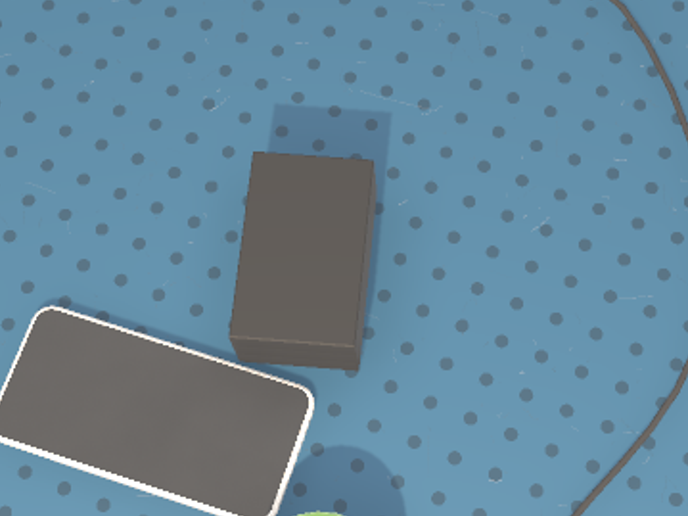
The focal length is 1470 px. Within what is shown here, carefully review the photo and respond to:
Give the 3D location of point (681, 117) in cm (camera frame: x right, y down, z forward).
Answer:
(17.5, -7.3, 75.5)

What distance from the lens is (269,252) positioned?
700 mm

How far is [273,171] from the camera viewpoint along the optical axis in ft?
2.340

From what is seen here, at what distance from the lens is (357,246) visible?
2.291 feet

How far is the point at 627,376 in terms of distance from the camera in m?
0.715

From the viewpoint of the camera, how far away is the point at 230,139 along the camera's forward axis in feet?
2.521

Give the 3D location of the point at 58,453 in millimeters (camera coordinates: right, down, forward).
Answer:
(-136, 93, 710)

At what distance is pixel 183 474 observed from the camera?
703 millimetres

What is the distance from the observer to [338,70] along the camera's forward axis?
778 millimetres

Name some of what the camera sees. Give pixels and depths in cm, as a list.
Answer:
- box [303, 261]: 69.7 cm
- phone [154, 415]: 71.3 cm

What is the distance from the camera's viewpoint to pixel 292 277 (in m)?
0.695
